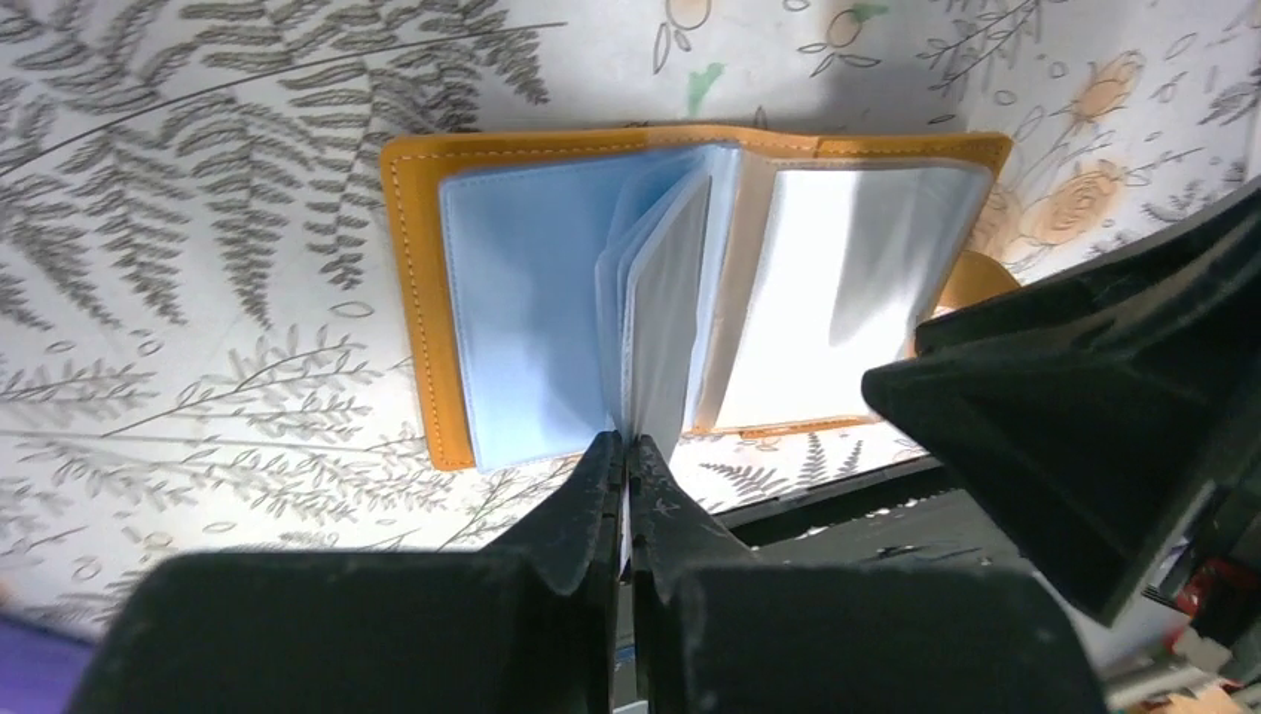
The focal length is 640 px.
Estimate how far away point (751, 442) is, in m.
0.238
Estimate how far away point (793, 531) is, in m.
0.289
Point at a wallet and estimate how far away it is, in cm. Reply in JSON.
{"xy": [668, 275], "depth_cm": 14.6}
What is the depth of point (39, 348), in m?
0.143
